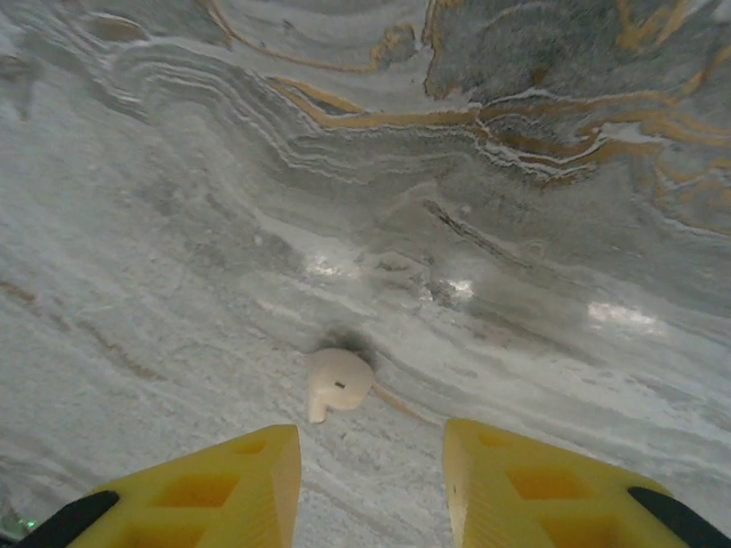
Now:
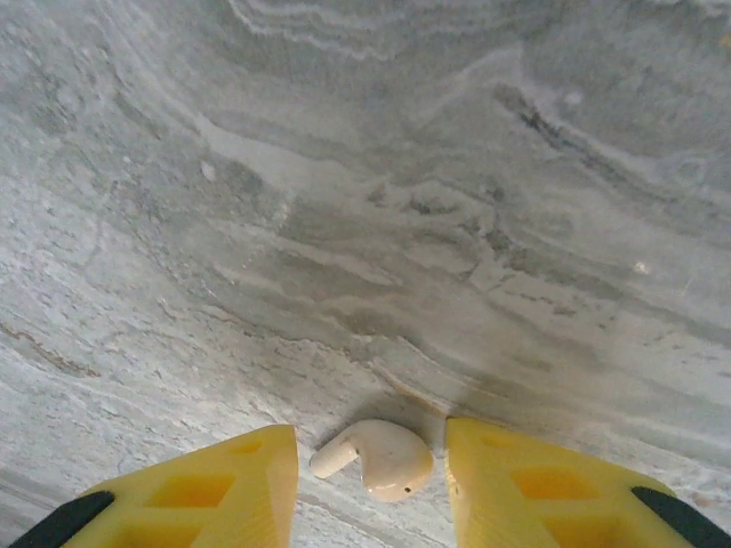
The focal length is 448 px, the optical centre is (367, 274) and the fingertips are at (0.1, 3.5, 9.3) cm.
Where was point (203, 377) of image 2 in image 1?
[241, 381]
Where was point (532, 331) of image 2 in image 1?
[461, 349]
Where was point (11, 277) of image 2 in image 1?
[117, 305]
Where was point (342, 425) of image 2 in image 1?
[338, 420]
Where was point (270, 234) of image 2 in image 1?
[294, 280]
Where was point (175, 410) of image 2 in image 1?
[218, 408]
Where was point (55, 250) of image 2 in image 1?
[151, 287]
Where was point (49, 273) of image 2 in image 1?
[144, 302]
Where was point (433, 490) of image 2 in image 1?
[407, 477]
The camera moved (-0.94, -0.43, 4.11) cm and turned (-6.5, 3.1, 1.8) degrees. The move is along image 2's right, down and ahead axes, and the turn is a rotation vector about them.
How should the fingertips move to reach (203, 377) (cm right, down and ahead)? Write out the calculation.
Same point in image 1: (241, 381)
Lens distortion: small
With the camera's turn undone = (241, 381) rotated by (6.5, -3.1, -1.8) degrees = (220, 334)
Disparity in y = 334 - 377 = -43 px
Pixels from centre = 334 - 274 = 60 px
Depth = (focal length * move down - pixels from centre * move ahead) / disparity = (448 * (-0.43) - 60 * 4.11) / (-43) = (-192.64 - 246.6) / (-43) = -439.24 / (-43) = 10.2 cm
Right of the camera = (x - centre x) * depth / focal length = (203 - 367) * 10.2 / 448 = -3.7 cm
Down from the camera = (y - centre y) * depth / focal length = (377 - 274) * 10.2 / 448 = 2.3 cm
From the fingertips = (right, down, depth) - fingertips = (-3.7, 2.3, 10.2) - (0.1, 3.5, 9.3) = (-3.8, -1.2, 0.9) cm
Would closing now pinch that exact spot? maybe
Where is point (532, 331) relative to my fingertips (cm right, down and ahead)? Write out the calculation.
Same point in image 1: (461, 349)
Lens distortion: small
With the camera's turn undone = (461, 349) rotated by (6.5, -3.1, -1.8) degrees = (436, 294)
Disparity in x = 436 - 532 = -96 px
Pixels from centre = 436 - 367 = 69 px
Depth = (focal length * move right - pixels from centre * move ahead) / disparity = (448 * (-0.94) - 69 * 4.11) / (-96) = (-421.12 - 283.59) / (-96) = -704.71 / (-96) = 7.3 cm
Right of the camera = (x - centre x) * depth / focal length = (532 - 367) * 7.3 / 448 = 2.7 cm
Down from the camera = (y - centre y) * depth / focal length = (331 - 274) * 7.3 / 448 = 0.9 cm
From the fingertips = (right, down, depth) - fingertips = (2.7, 0.9, 7.3) - (0.1, 3.5, 9.3) = (2.6, -2.6, -2.0) cm
Would closing now pinch that exact spot? no
